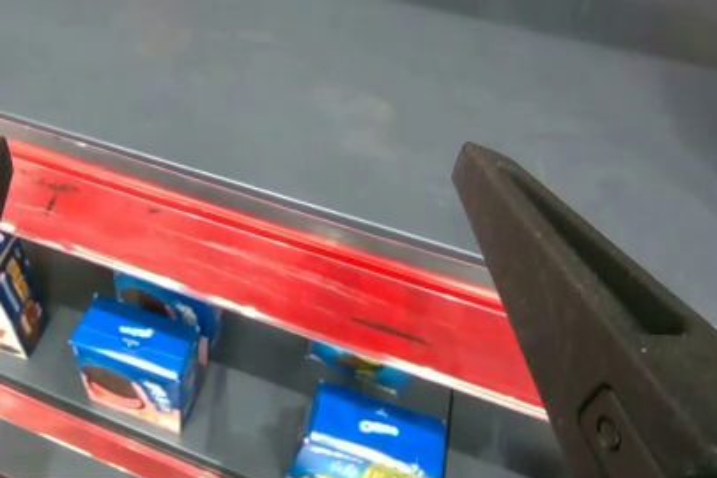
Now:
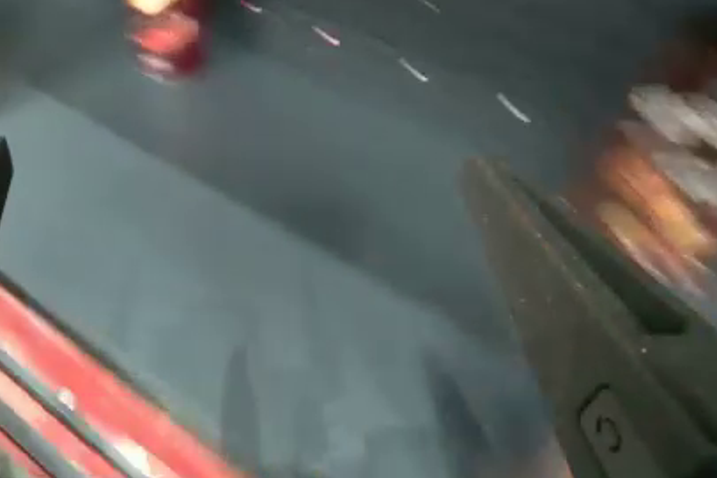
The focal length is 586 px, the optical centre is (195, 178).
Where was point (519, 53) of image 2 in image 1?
out of view
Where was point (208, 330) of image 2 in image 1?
[308, 75]
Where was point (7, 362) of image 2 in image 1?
out of view
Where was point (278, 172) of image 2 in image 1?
out of view
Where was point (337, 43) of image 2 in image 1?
out of view
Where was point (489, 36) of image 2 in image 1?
out of view
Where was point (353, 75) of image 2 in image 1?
out of view
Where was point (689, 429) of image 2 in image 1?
on the gripper
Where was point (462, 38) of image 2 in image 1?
out of view
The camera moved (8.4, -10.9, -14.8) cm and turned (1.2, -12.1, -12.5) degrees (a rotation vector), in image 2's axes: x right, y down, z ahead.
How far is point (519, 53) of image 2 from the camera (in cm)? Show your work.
Match in image 1: out of view, so can't triangulate
Depth by eye: about 41.7 cm
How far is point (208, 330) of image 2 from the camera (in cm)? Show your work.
Match in image 1: (308, 75)
Lens distortion: small
With the camera's turn undone = (308, 75) rotated by (-1.2, 12.1, 12.5) degrees = (463, 124)
Shift in x = 463 - 208 = 255 px
Pixels from centre = 463 - 195 = 268 px
Depth = (focal length * move right - pixels from centre * move ahead) / shift = (586 * 8.4 - 268 * (-14.8)) / 255 = (4922.4 - (-3966.4)) / 255 = 8888.8 / 255 = 34.9 cm
